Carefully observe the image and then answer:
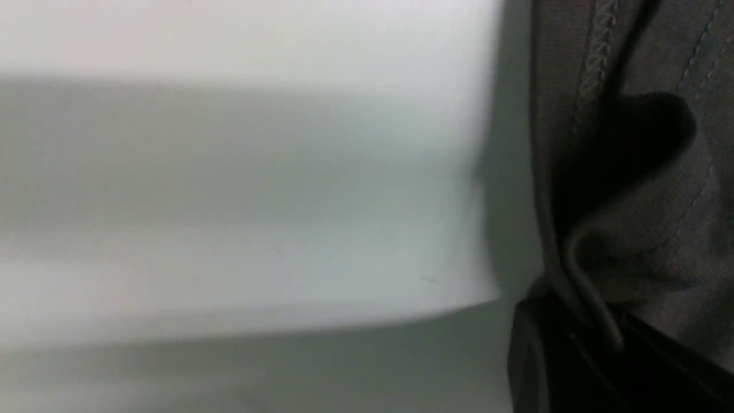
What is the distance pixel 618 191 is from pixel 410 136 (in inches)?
1.86

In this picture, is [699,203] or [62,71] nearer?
[62,71]

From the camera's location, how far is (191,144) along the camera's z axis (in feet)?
0.32

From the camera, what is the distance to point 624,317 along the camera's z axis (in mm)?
108

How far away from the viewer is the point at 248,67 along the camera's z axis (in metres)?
0.10

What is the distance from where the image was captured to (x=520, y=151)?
0.378 feet

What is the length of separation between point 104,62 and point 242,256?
0.04 m

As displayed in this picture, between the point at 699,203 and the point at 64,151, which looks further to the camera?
the point at 699,203

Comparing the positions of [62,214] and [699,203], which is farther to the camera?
[699,203]

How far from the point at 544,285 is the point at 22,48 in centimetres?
11.7

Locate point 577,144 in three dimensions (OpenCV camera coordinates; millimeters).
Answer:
(43, -14, 108)

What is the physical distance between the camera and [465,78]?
0.11 m

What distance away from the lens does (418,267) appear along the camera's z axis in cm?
11.9

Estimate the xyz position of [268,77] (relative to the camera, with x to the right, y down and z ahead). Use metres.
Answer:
(-0.019, -0.026, 0.098)

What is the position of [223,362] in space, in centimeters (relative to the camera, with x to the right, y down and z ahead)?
(-3.2, 3.3, 11.3)

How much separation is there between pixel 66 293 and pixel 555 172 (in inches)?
3.97

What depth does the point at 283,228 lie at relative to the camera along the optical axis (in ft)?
0.35

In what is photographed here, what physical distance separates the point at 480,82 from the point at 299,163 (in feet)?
0.14

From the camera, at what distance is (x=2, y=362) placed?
0.10 meters

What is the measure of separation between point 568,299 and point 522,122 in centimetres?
3.9

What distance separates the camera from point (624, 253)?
118mm
